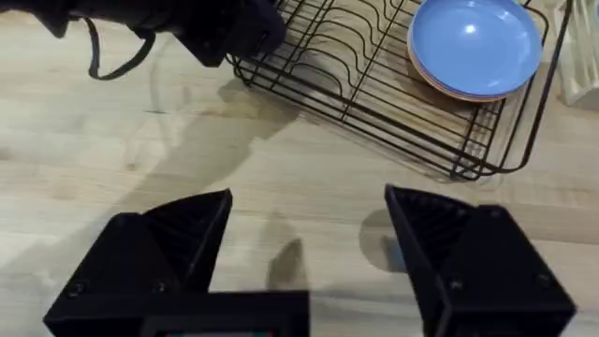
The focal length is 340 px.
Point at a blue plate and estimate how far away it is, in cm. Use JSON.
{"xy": [477, 50], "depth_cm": 48.8}
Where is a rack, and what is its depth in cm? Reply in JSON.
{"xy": [340, 69], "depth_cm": 51.2}
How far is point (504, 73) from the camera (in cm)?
47.0
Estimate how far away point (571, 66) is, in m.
0.501
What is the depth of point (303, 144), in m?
0.472
